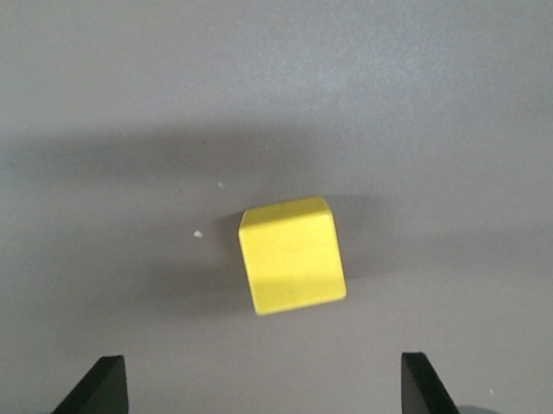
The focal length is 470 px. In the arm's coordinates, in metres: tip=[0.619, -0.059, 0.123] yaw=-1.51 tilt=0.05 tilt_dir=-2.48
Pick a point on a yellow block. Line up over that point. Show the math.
Yellow block: pixel (287, 239)
Spot straight below the gripper: (268, 279)
Offset right in the image ≈ 0.010 m
Offset up in the image ≈ 0.021 m
Image right, in the arm's axes = (cos(yaw), sin(yaw)) = (cos(-1.51), sin(-1.51)) = (0.061, -0.998)
Image up, in the arm's axes = (-sin(yaw), cos(yaw)) = (0.998, 0.061)
Move = offset right × image right + offset up × image up = 0.010 × (0.061, -0.998) + 0.021 × (0.998, 0.061) = (0.022, -0.009) m
New position = tip + move = (0.619, -0.059) + (0.022, -0.009) = (0.641, -0.068) m
Length of the move = √(0.022² + (-0.009)²) = 0.024 m
Lined up before the move (within 0.02 m)? 0.024 ≥ 0.02, so no
